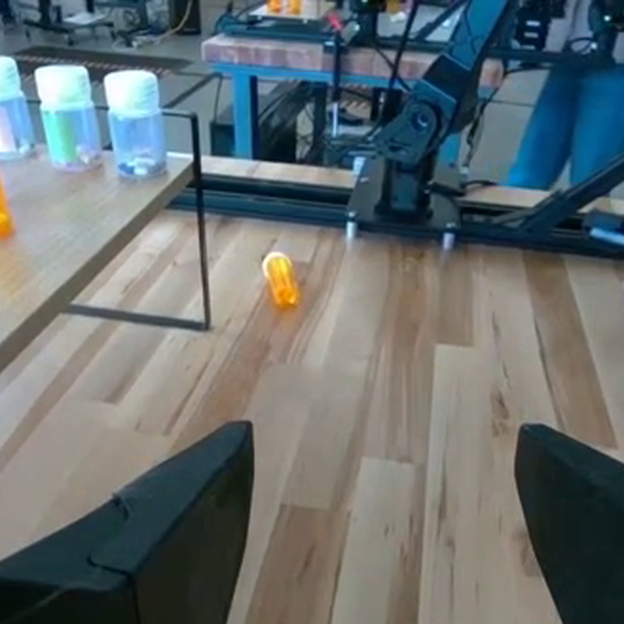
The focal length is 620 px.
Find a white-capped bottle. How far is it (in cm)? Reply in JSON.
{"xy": [133, 91], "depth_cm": 39.3}
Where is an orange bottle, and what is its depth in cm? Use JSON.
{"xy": [275, 264], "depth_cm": 58.4}
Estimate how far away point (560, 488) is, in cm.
9.0
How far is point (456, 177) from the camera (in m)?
0.712
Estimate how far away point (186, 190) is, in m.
0.727
